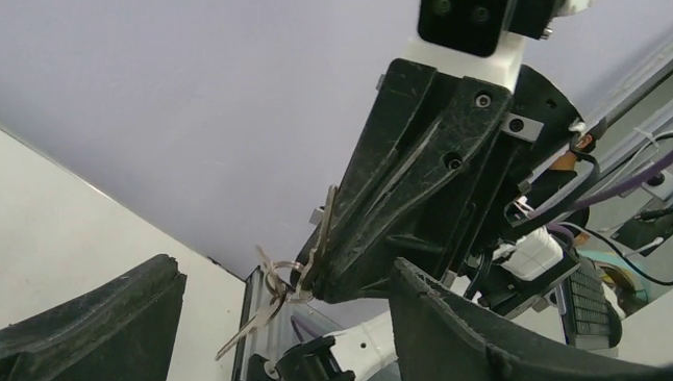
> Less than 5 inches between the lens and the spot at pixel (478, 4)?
no
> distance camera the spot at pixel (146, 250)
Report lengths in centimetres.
roughly 65.2 centimetres
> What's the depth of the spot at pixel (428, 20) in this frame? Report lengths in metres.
roughly 0.224 metres
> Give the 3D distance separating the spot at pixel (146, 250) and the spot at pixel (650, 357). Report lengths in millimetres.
roughly 2404 millimetres
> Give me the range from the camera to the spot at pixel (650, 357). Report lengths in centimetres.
roughly 216.6 centimetres
